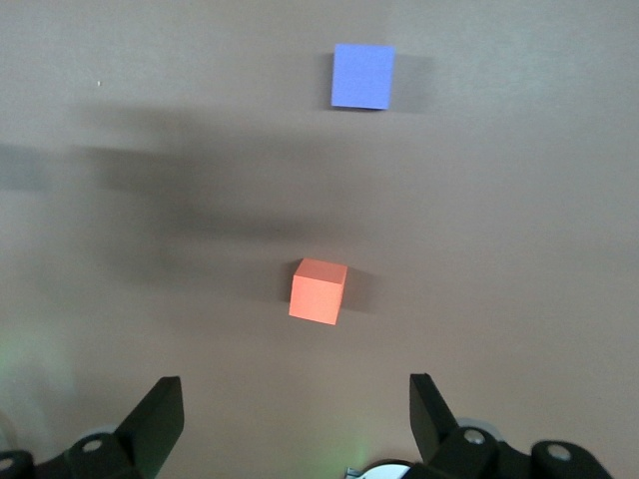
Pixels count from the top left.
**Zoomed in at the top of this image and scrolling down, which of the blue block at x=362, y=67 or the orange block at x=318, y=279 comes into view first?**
The blue block.

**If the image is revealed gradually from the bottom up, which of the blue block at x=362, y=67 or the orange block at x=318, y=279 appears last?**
The blue block.

